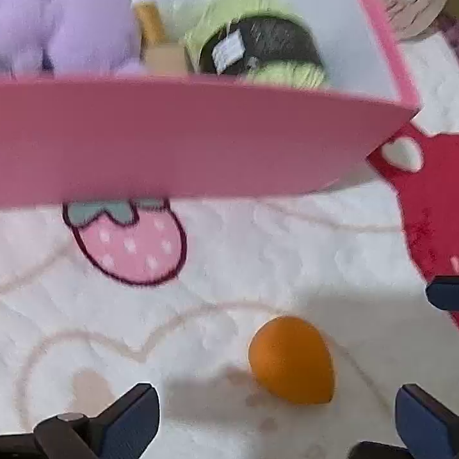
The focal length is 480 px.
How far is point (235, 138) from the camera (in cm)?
22.4
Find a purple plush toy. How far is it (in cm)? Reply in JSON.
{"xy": [57, 33], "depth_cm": 21.9}
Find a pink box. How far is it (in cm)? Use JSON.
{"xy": [114, 148], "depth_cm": 20.6}
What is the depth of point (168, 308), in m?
0.249
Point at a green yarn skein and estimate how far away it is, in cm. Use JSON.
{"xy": [262, 46], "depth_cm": 25.0}
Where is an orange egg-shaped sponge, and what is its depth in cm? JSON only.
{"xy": [290, 360], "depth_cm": 24.1}
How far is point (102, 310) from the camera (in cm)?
23.5
